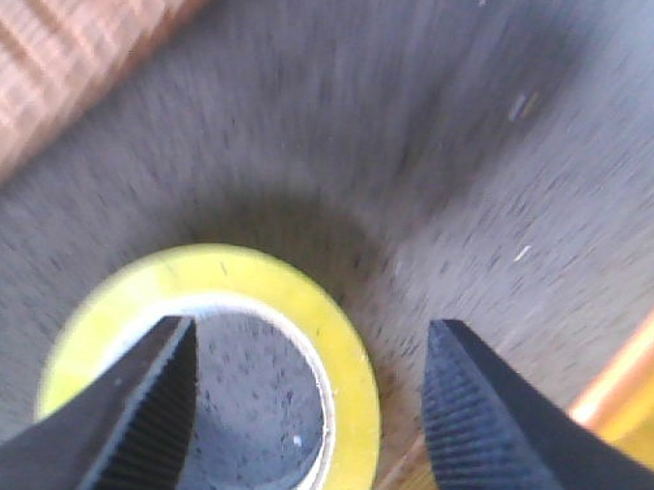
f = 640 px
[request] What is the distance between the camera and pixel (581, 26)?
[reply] 0.278 meters
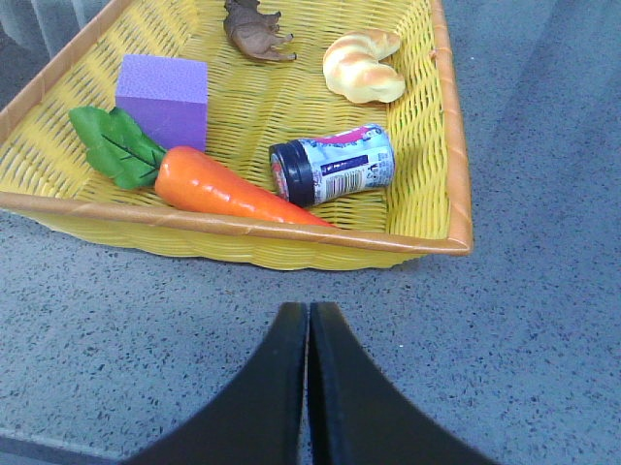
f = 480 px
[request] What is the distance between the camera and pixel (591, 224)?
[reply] 0.368 meters
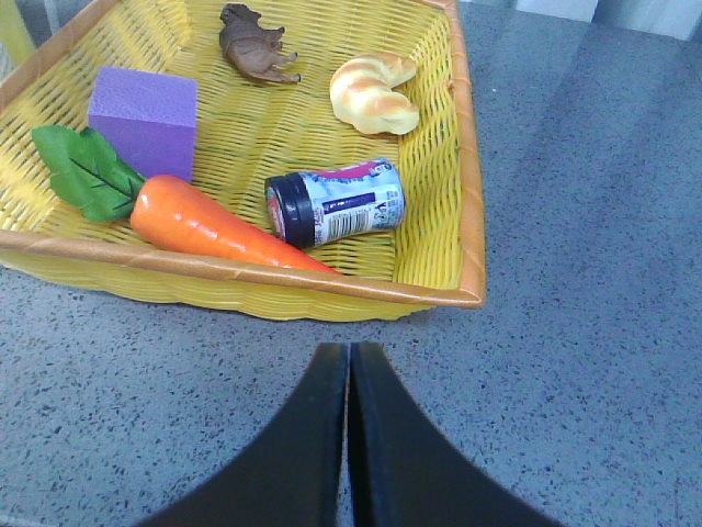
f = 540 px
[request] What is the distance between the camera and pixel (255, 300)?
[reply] 0.283 meters
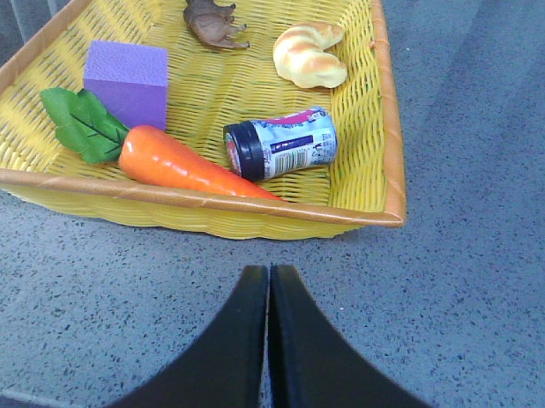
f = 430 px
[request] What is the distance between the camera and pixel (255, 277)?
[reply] 0.104 meters
